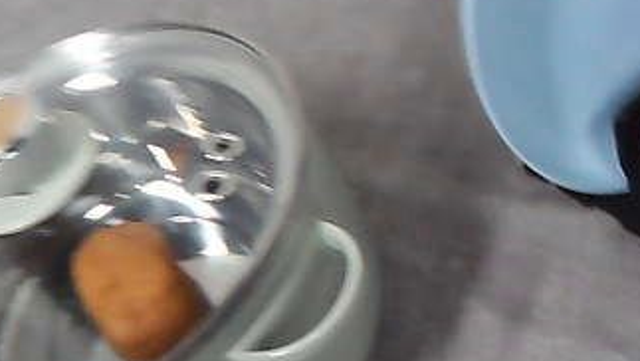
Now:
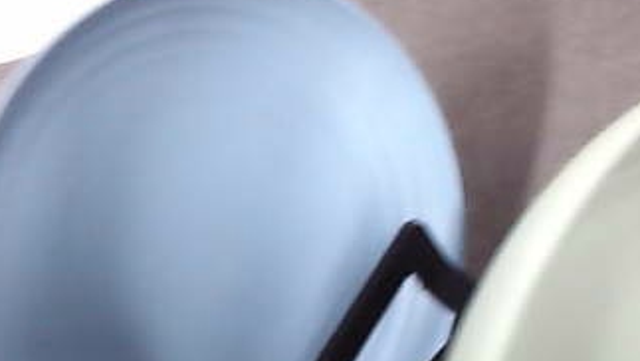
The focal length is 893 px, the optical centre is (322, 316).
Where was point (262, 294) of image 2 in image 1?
[628, 15]
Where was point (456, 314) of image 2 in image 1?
out of view
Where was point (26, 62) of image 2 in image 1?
out of view
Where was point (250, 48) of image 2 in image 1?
out of view
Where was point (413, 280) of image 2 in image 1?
out of view
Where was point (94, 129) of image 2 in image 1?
out of view
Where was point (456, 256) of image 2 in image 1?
out of view
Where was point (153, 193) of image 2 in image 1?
out of view
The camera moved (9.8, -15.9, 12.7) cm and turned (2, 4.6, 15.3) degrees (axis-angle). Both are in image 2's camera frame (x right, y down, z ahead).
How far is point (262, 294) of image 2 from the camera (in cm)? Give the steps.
In image 1: (628, 15)
Lens distortion: small
With the camera's turn undone = (628, 15) rotated by (-2, -4.6, -15.3) degrees = (465, -4)
Disparity in y = -4 - 294 = -298 px
Pixels from centre = -4 - 316 = -320 px
Depth = (focal length × move down - pixels from centre × move ahead) / disparity = (893 × (-15.9) - (-320) × 12.7) / (-298) = (-14198.7 - (-4064)) / (-298) = -10134.7 / (-298) = 34.0 cm
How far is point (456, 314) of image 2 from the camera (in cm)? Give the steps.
In image 1: out of view, so can't triangulate
Depth ≈ 36.2 cm
